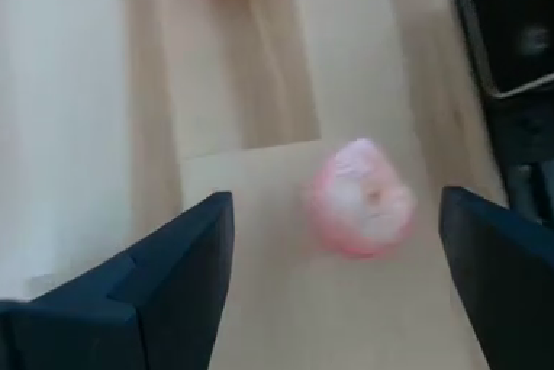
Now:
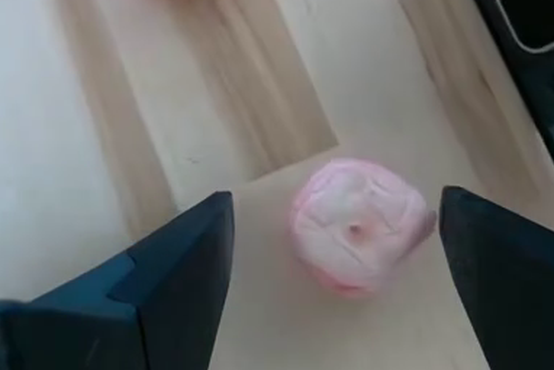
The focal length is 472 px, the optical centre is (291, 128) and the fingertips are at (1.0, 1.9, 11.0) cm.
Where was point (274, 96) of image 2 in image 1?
[277, 87]
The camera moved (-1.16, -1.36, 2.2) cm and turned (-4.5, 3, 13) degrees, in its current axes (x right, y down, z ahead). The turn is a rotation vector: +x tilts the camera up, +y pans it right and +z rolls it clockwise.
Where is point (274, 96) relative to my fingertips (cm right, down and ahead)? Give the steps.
Match in image 1: (277, 87)
Lens distortion: small
With the camera's turn undone = (277, 87) rotated by (4.5, -3, -13) degrees = (239, 57)
Disparity in y = 57 − 96 = -39 px
Pixels from centre = 57 − 128 = -71 px
Depth = (focal length × move down − pixels from centre × move ahead) ÷ disparity = (472 × (-1.36) − (-71) × 2.2) ÷ (-39) = (-641.92 − (-156.2)) ÷ (-39) = -485.72 ÷ (-39) = 12.5 cm
Right of the camera = (x − centre x) × depth ÷ focal length = (274 − 291) × 12.5 ÷ 472 = -0.5 cm
Down from the camera = (y − centre y) × depth ÷ focal length = (96 − 128) × 12.5 ÷ 472 = -0.8 cm
From the fingertips = (right, down, depth) − fingertips = (-0.5, -0.8, 12.5) − (1.0, 1.9, 11.0) = (-1.5, -2.7, 1.5) cm
Between the fingers? no
